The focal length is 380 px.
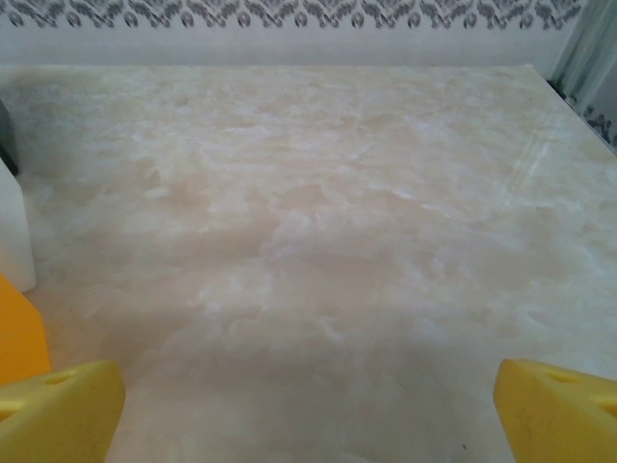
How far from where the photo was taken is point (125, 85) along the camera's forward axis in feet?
1.258

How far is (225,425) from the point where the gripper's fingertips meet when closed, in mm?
94

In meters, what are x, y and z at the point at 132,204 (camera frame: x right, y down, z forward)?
(-0.122, -0.021, 0.262)

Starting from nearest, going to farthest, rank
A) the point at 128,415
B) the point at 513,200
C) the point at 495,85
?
the point at 128,415 → the point at 513,200 → the point at 495,85

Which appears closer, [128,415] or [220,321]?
[128,415]

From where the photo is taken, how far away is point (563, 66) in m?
0.423

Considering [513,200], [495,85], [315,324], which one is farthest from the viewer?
[495,85]

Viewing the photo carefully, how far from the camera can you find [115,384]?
0.090m

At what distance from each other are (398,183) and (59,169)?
0.259 m

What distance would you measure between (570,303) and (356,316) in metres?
0.121

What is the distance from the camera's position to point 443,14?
39.2 centimetres

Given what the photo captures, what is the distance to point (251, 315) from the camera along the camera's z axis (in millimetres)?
204

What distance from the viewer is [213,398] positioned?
6.82 inches

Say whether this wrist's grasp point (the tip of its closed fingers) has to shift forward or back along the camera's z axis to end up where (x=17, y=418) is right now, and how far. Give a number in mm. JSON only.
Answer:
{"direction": "back", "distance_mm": 29}

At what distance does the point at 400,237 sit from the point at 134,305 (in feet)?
0.534

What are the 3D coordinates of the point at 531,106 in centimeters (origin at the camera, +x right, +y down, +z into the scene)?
(21.4, -12.4, 36.1)

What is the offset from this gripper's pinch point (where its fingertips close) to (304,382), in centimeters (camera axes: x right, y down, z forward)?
(-0.3, 3.4, 8.6)

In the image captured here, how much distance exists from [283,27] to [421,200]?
25.9cm

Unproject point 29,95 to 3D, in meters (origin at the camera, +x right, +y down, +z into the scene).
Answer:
(-0.274, -0.138, 0.368)

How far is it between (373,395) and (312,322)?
47 millimetres

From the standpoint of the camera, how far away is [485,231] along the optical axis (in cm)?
24.7

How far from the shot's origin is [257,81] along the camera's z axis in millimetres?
389

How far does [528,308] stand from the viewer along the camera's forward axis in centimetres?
20.7

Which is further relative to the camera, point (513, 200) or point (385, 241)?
point (513, 200)

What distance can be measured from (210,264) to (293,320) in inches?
2.48

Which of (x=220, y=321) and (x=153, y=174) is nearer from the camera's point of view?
(x=220, y=321)

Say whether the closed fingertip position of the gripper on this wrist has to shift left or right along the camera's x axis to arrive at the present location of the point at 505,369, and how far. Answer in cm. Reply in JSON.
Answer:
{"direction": "right", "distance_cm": 4.7}
